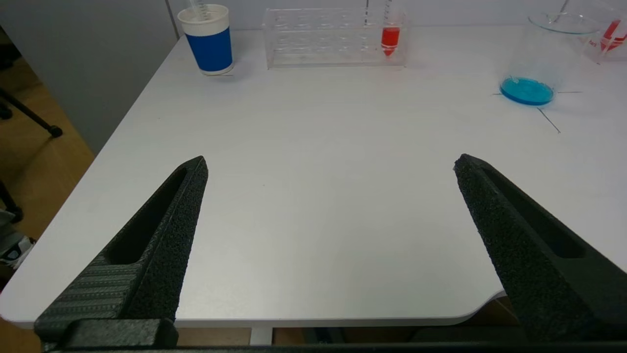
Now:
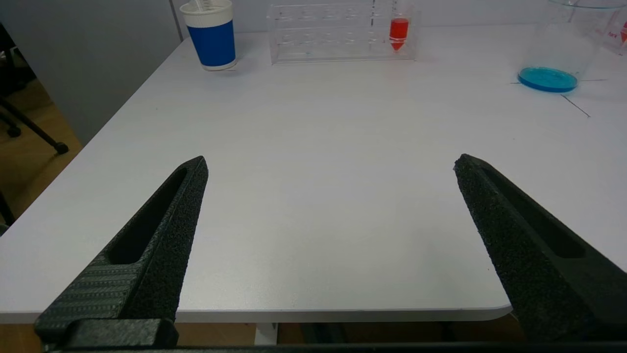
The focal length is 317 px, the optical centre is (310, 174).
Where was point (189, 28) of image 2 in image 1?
[187, 35]
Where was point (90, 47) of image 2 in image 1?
[85, 40]
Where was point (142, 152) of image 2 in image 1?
[149, 164]
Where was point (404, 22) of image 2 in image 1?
[396, 31]
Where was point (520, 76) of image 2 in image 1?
[502, 88]
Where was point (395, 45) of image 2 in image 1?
[386, 52]
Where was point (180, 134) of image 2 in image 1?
[183, 145]
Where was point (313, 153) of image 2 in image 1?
[306, 167]
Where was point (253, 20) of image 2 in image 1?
[249, 19]
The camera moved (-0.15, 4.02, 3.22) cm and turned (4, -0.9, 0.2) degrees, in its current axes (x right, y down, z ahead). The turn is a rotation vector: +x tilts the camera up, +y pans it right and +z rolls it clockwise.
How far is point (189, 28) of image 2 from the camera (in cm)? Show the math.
Match in image 1: (187, 35)
Lens distortion: small
Without the rotation = (187, 35) rotated by (-4, 0.9, -0.2) degrees = (196, 62)
Disparity in y = 62 − 28 = 34 px
Pixels from centre = 62 − 174 = -112 px
Depth = (focal length × move down − pixels from centre × move ahead) ÷ disparity = (317 × 4.02 − (-112) × 3.22) ÷ 34 = (1274.34 − (-360.64)) ÷ 34 = 1634.98 ÷ 34 = 48.1 cm
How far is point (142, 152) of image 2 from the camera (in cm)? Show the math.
Match in image 1: (149, 164)
Lens distortion: small
Without the rotation = (149, 164) rotated by (-4, 0.9, -0.2) degrees = (155, 187)
Disparity in y = 187 − 152 = 35 px
Pixels from centre = 187 − 174 = 13 px
Depth = (focal length × move down − pixels from centre × move ahead) ÷ disparity = (317 × 4.02 − 13 × 3.22) ÷ 35 = (1274.34 − 41.86) ÷ 35 = 1232.48 ÷ 35 = 35.2 cm
